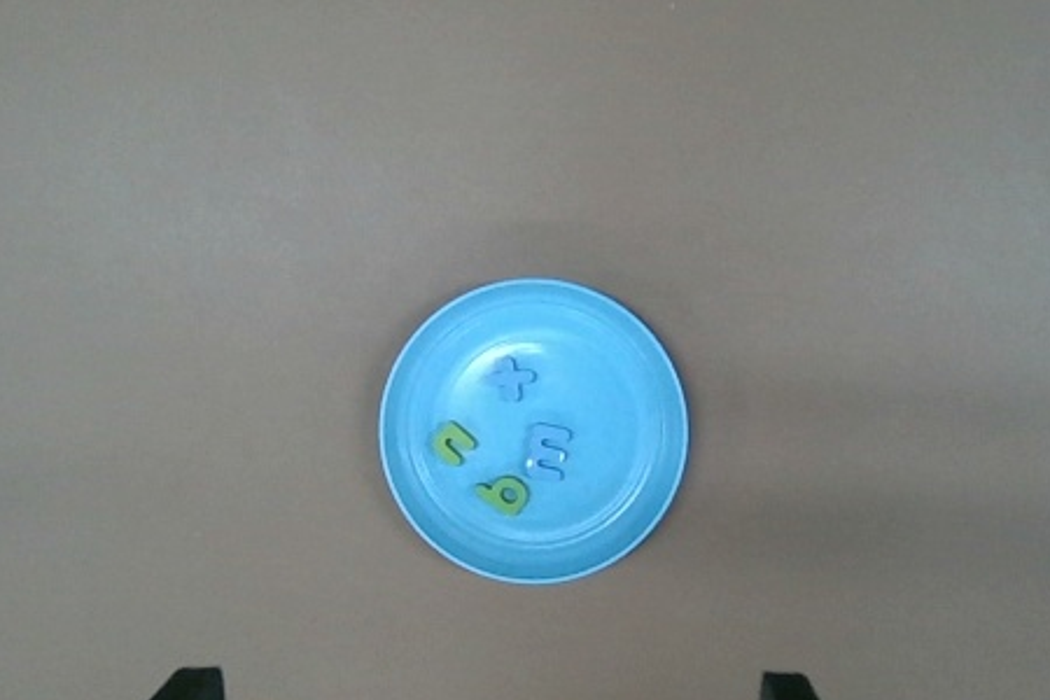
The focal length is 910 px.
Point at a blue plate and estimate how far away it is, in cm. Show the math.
Pixel: (533, 407)
Endpoints: (381, 431), (687, 431)
Apparent size = 687 - 381 = 306 px
Actual size ≈ 19.8 cm
Distance = focal length · actual size / apparent size = 910 · 19.8 / 306 = 58.9 cm
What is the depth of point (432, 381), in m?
0.601
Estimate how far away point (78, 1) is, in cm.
58.5
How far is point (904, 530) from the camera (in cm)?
61.6
